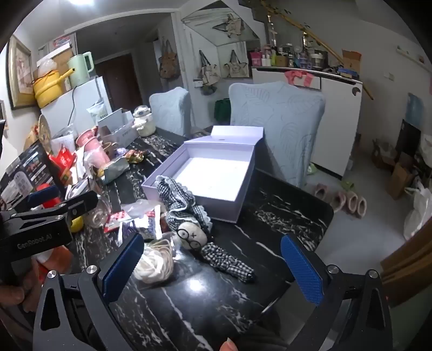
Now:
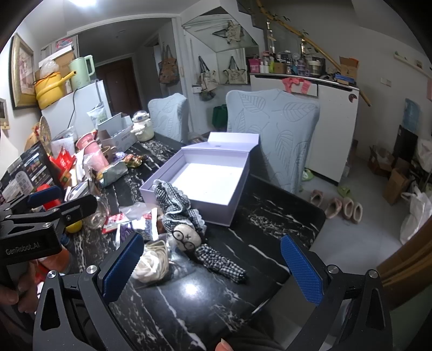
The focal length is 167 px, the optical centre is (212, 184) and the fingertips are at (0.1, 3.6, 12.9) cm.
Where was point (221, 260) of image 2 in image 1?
[228, 259]
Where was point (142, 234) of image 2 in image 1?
[145, 233]
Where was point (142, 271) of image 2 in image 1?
[146, 271]
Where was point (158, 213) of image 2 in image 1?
[161, 211]
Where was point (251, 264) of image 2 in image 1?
[260, 263]
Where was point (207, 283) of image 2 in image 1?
[214, 283]
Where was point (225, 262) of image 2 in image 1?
[233, 261]
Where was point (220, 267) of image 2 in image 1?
[228, 266]
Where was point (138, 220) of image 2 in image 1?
[141, 218]
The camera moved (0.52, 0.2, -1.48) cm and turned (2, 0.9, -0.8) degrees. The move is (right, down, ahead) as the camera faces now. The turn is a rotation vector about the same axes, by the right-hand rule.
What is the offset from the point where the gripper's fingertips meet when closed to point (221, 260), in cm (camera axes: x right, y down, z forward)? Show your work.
In image 1: (228, 259)
Lens distortion: small
Without the rotation = (228, 259) rotated by (-2, -0.9, 0.8) degrees = (224, 266)
Shift in y = 266 - 260 = 6 px, too small to triangulate
Depth by eye ≈ 25.2 cm
Right of the camera ≈ 1.4 cm
Down from the camera ≈ 12.4 cm
Offset = (right, down, depth) - fingertips = (1.4, 12.4, 25.2) - (0.1, 3.6, 12.9) = (1.3, 8.8, 12.3) cm
Is that point where the fingertips would close? no
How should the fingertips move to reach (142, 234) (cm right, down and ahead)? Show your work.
In image 1: (145, 233)
Lens distortion: small
Without the rotation = (145, 233) rotated by (-2, -0.9, 0.8) degrees = (140, 239)
Shift in y = 239 - 234 = 5 px, too small to triangulate
Depth by eye ≈ 29.0 cm
Right of the camera ≈ -13.6 cm
Down from the camera ≈ 9.6 cm
Offset = (right, down, depth) - fingertips = (-13.6, 9.6, 29.0) - (0.1, 3.6, 12.9) = (-13.7, 6.0, 16.1) cm
Is that point where the fingertips would close? no
